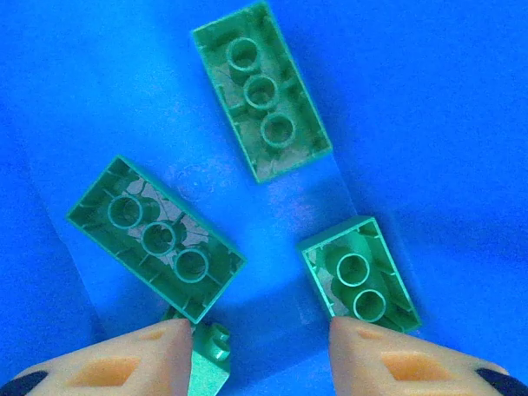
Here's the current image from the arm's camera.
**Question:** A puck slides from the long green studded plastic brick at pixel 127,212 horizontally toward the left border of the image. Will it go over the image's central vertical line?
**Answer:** No.

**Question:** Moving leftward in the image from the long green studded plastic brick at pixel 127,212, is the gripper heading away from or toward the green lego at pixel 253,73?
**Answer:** Away from.

